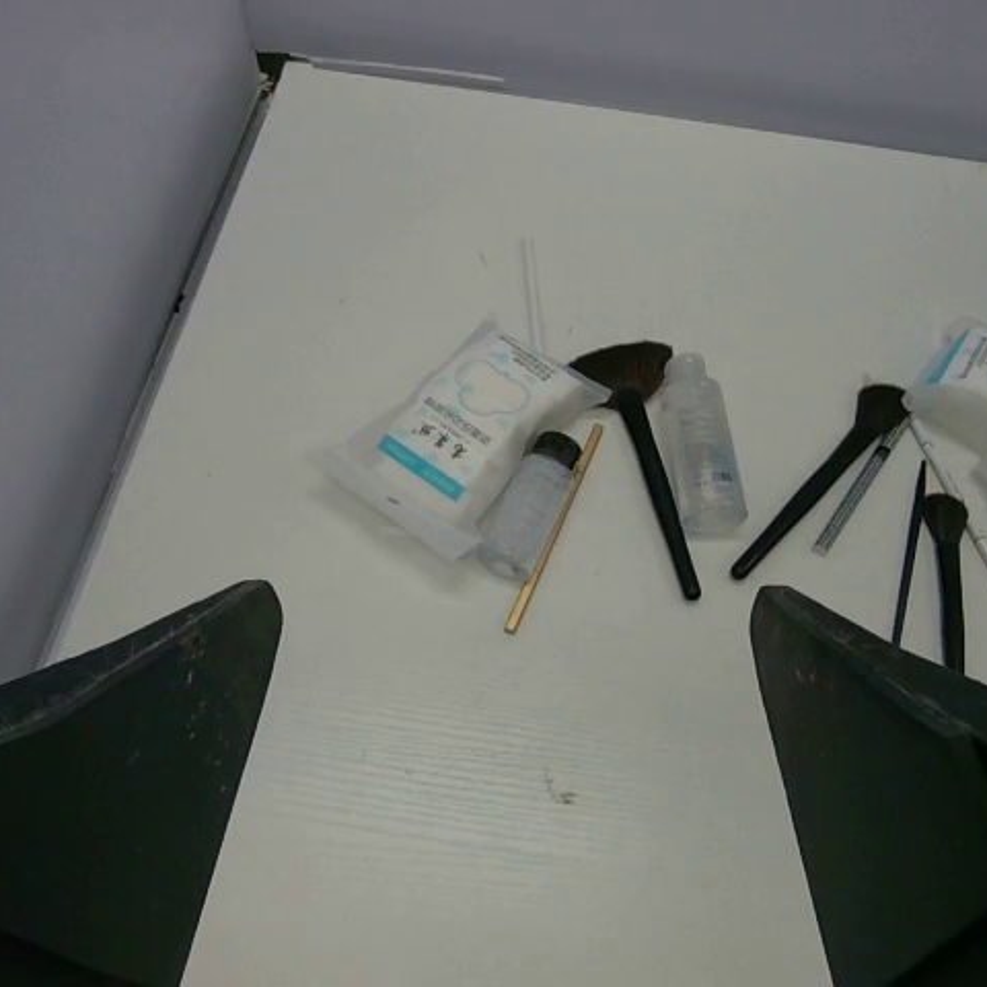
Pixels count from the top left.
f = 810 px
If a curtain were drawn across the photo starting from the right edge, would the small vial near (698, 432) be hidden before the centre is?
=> yes
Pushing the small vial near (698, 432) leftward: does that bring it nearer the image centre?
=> yes
